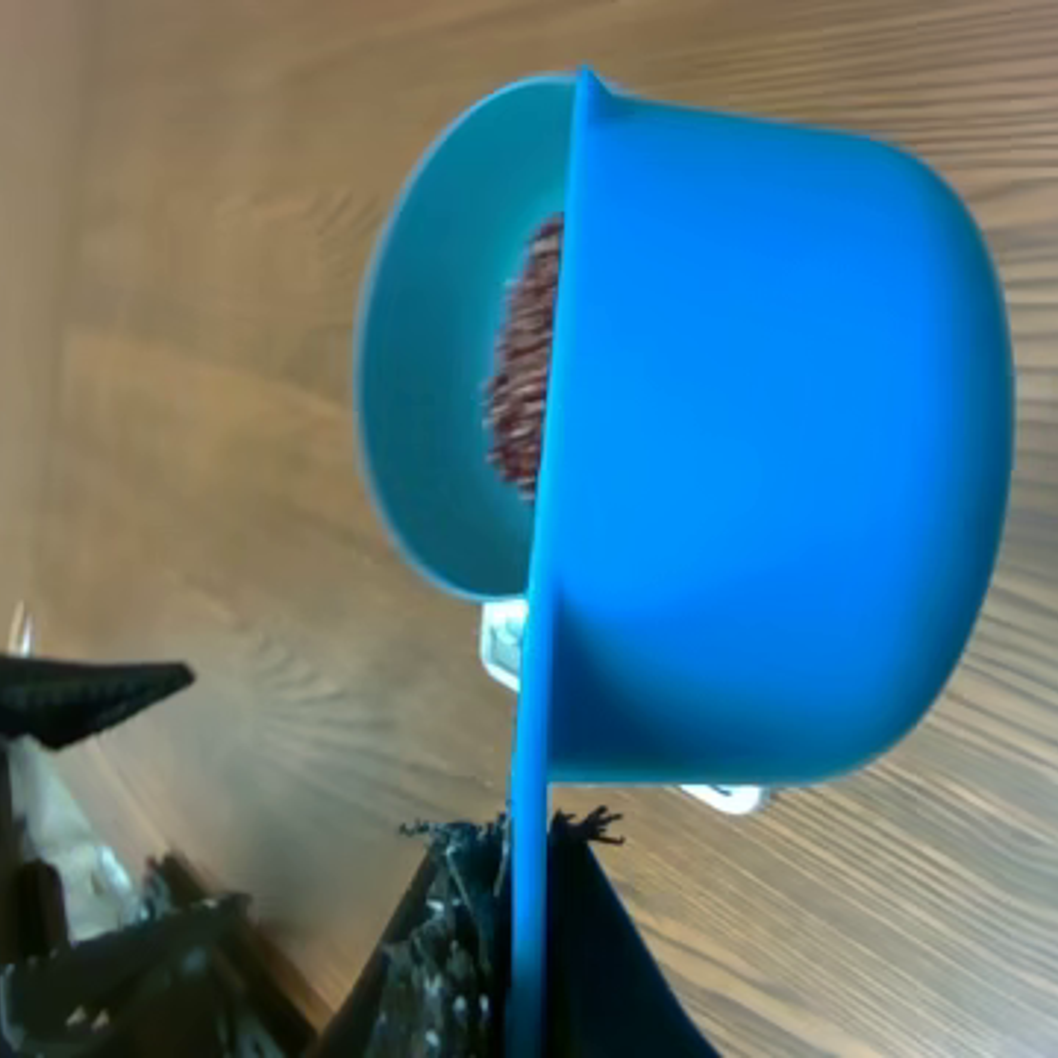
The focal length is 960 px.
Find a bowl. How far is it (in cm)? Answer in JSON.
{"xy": [486, 189], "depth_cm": 35.0}
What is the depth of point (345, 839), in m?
0.55
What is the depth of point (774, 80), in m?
0.35
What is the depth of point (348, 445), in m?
0.56
